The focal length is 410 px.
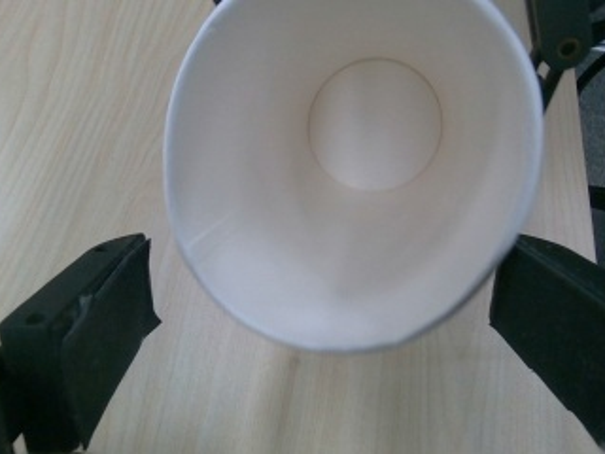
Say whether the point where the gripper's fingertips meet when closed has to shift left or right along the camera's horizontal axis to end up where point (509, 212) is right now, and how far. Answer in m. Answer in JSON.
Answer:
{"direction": "right", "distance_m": 0.035}

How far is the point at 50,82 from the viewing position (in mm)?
270

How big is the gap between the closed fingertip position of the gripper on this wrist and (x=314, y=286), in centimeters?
0.9

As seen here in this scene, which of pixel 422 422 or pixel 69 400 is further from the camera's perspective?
pixel 422 422

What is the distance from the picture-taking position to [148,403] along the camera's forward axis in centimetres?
19.5

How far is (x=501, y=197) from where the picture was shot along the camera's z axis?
0.081 meters

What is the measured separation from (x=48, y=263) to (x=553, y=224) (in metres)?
0.281

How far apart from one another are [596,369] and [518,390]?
154mm

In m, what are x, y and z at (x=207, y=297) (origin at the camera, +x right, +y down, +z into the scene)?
(-0.051, 0.038, 0.216)

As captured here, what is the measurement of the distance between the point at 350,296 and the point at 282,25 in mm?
72

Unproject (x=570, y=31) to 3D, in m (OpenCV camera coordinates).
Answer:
(0.065, -0.047, 0.102)

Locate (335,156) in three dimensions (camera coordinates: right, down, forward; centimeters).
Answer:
(1.0, -2.3, 13.3)

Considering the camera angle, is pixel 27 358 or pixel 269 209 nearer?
pixel 27 358

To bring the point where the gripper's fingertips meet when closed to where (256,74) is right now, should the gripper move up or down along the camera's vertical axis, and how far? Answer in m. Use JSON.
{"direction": "up", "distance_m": 0.049}

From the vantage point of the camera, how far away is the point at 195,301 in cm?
21.5

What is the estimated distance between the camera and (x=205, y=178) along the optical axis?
0.366 feet

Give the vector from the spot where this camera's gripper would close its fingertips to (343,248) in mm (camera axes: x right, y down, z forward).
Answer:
(8, -1, 10)

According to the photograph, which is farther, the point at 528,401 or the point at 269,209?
the point at 528,401

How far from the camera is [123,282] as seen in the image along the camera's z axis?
7.8cm

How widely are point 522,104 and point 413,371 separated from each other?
0.504 feet

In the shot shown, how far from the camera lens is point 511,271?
0.285ft

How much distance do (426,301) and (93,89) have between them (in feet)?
0.863

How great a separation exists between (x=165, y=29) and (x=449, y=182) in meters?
0.258

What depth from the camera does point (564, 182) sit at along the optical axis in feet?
0.796

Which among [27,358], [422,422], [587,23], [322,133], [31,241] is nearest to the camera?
[27,358]

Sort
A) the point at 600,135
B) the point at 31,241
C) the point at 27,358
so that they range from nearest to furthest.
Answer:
the point at 27,358, the point at 31,241, the point at 600,135

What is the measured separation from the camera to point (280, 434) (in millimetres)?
192
